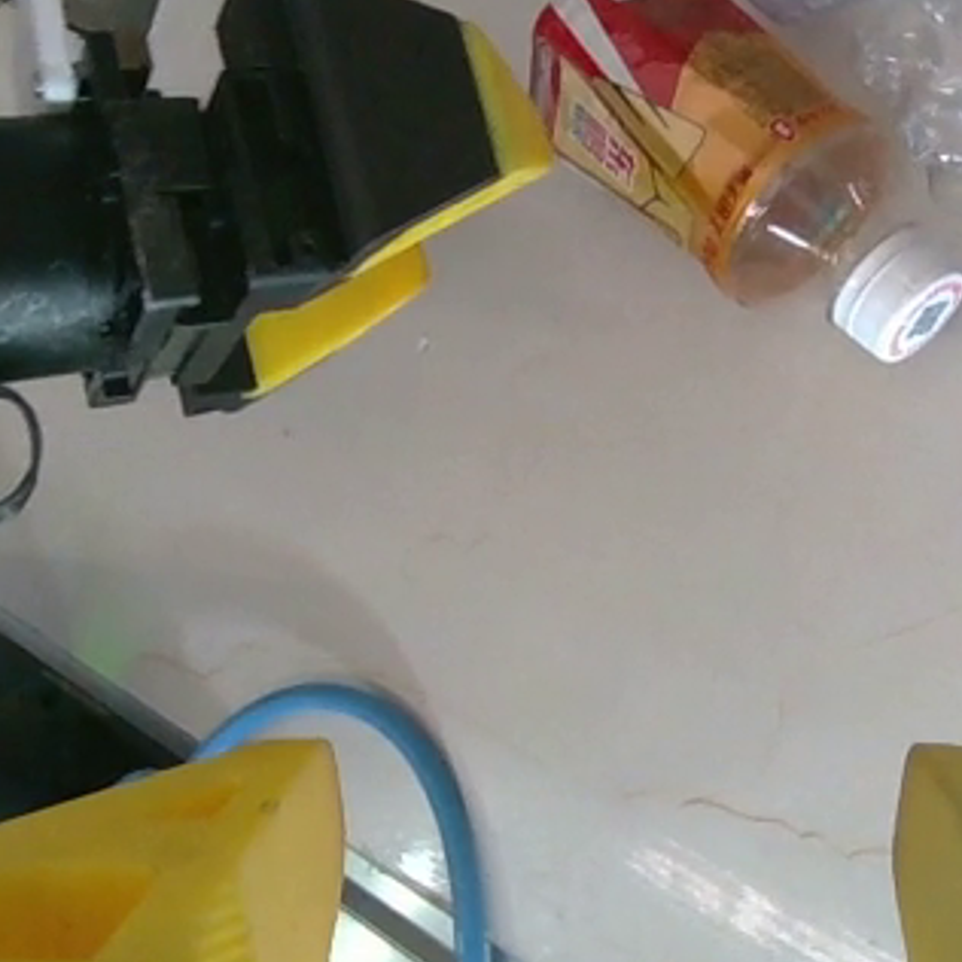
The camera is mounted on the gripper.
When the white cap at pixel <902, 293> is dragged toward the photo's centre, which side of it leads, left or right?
Left.

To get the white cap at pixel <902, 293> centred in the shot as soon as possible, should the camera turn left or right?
Right.

